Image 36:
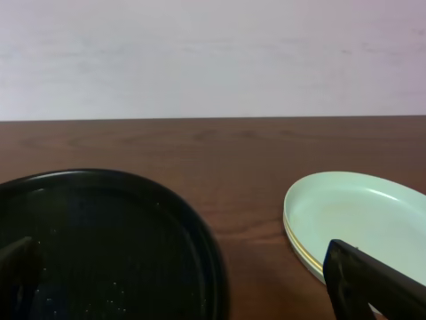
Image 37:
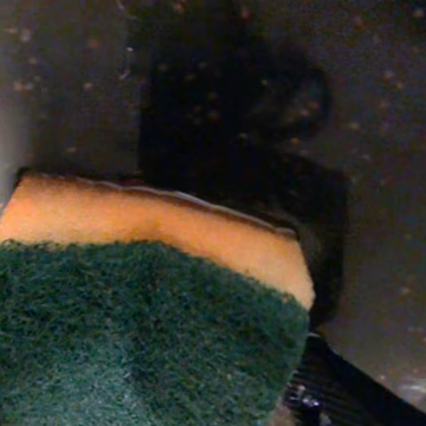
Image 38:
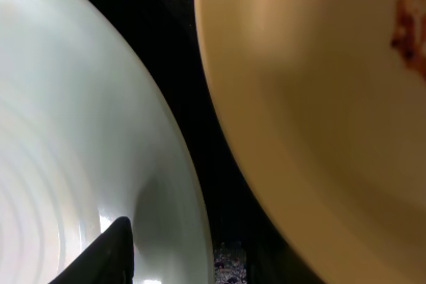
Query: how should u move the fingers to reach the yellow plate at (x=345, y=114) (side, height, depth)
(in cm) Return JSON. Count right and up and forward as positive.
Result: {"right_cm": 3.6, "up_cm": 4.2, "forward_cm": -0.2}
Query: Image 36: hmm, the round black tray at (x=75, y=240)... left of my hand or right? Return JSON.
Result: {"result": "left"}
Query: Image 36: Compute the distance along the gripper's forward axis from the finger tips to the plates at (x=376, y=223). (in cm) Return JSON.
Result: {"result_cm": 20.3}
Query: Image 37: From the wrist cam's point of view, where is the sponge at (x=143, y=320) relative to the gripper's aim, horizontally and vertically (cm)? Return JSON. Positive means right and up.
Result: {"right_cm": -0.1, "up_cm": 2.4}
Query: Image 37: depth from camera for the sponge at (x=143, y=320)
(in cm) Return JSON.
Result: {"result_cm": 7.0}
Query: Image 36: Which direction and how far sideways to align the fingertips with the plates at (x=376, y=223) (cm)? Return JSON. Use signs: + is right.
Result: {"right_cm": 23.1}
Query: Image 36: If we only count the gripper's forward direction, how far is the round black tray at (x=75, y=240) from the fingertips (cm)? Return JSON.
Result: {"result_cm": 19.4}
